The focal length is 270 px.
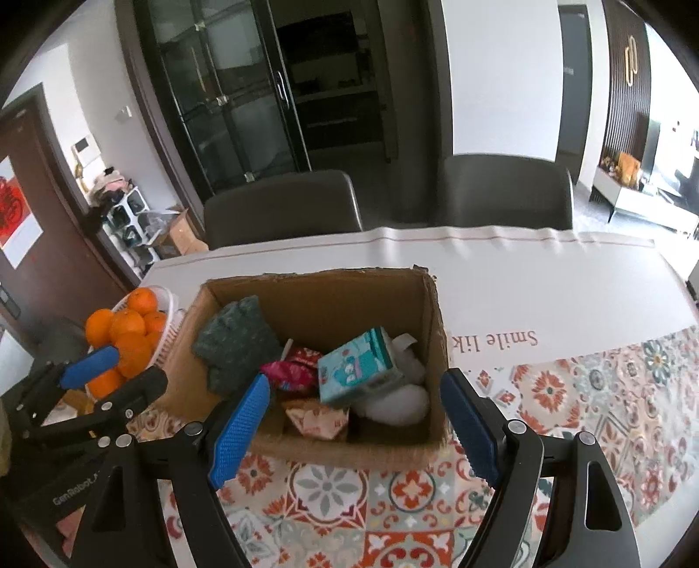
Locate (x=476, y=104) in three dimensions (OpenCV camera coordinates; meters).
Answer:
(0.548, -0.873, 0.868)

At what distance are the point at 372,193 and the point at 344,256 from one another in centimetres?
169.0

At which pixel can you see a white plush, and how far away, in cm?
(392,401), 21.4 cm

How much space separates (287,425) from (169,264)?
567mm

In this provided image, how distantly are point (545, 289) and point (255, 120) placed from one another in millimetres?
1436

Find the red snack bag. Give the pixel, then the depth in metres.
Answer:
(291, 368), 0.256 metres

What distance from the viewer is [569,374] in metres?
0.267

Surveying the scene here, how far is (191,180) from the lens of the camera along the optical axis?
1338 millimetres

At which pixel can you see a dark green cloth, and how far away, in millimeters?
[235, 345], 255 millimeters

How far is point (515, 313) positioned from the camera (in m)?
0.345

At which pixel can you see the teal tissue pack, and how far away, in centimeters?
(358, 367), 22.0 centimeters

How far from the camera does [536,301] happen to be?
1.152ft

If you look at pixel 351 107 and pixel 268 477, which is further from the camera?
pixel 351 107

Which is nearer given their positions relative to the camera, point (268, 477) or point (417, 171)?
point (268, 477)

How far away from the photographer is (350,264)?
464 mm

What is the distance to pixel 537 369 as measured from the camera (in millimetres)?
286

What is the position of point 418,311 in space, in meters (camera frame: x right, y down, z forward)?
(0.062, 0.010, 0.255)

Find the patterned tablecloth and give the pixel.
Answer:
(589, 415)

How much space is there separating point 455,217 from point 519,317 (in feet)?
0.898

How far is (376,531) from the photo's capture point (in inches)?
8.04

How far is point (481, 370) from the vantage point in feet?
0.998

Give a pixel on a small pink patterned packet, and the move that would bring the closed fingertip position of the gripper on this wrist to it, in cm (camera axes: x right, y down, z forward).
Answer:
[316,417], offset (-3.6, 7.5, 11.0)

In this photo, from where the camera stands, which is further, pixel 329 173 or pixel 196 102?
pixel 196 102
